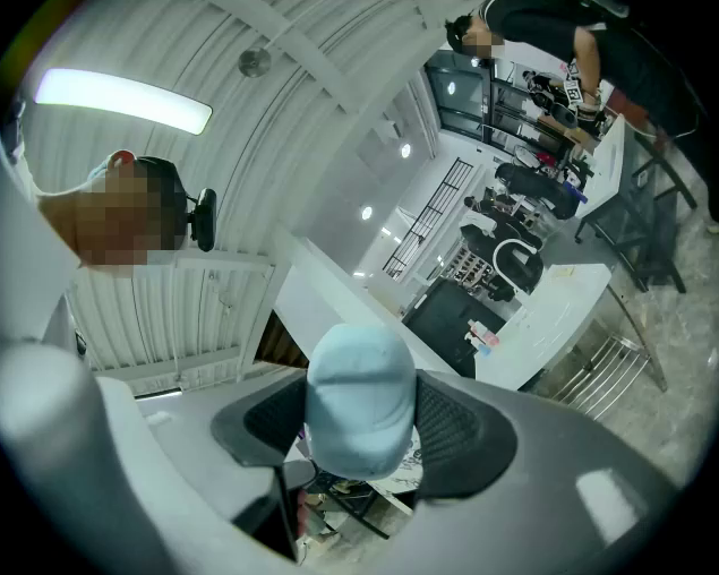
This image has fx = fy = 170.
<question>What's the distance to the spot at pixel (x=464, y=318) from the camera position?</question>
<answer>112.8 centimeters</answer>
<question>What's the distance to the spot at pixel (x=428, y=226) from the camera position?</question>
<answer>630.7 centimeters</answer>
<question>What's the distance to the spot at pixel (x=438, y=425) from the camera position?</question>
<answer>7.3 centimeters</answer>
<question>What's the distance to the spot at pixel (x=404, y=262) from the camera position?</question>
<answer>681.7 centimeters</answer>
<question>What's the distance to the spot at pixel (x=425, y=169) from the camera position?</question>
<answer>613.3 centimeters</answer>
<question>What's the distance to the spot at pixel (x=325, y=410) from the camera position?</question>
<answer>8.9 centimeters</answer>
